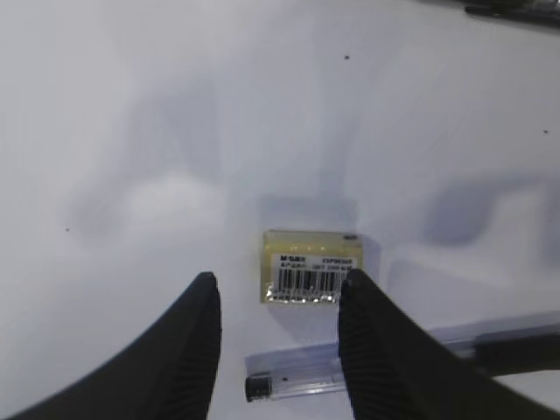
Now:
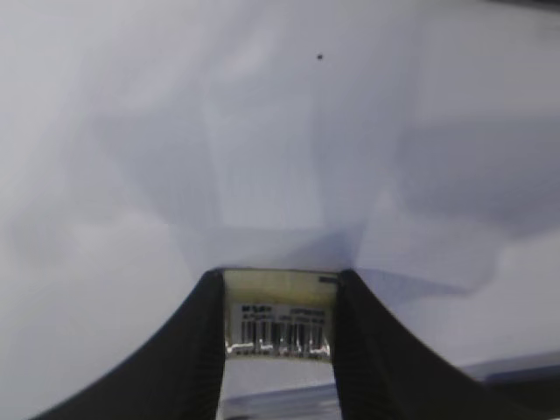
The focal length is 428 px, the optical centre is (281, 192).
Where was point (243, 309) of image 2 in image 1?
[281, 258]
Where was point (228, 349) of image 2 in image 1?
[267, 294]
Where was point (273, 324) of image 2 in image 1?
[306, 272]
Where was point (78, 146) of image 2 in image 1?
[153, 126]
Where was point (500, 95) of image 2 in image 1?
[486, 88]
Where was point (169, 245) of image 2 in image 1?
[220, 210]
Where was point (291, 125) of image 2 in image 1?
[324, 110]
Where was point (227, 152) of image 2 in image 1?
[272, 132]
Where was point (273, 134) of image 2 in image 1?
[309, 117]
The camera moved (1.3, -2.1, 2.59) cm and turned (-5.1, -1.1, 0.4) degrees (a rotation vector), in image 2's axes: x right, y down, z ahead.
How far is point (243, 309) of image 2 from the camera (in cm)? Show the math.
In image 1: (281, 258)
Lens distortion: small
Corrected for the turn = (281, 258) rotated by (5.1, 1.1, -0.4) degrees = (290, 219)
Shift in y = 219 − 309 = -90 px
Pixels from centre = 219 − 192 = 27 px
Depth = (focal length × move down − pixels from centre × move ahead) ÷ shift = (428 × (-2.1) − 27 × 2.59) ÷ (-90) = (-898.8 − 69.93) ÷ (-90) = -968.73 ÷ (-90) = 10.8 cm
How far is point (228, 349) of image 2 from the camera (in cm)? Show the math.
In image 1: (267, 294)
Lens distortion: small
Corrected for the turn = (267, 294) rotated by (5.1, 1.1, -0.4) degrees = (276, 255)
Shift in y = 255 − 349 = -94 px
Pixels from centre = 255 − 192 = 63 px
Depth = (focal length × move down − pixels from centre × move ahead) ÷ shift = (428 × (-2.1) − 63 × 2.59) ÷ (-94) = (-898.8 − 163.17) ÷ (-94) = -1061.97 ÷ (-94) = 11.3 cm
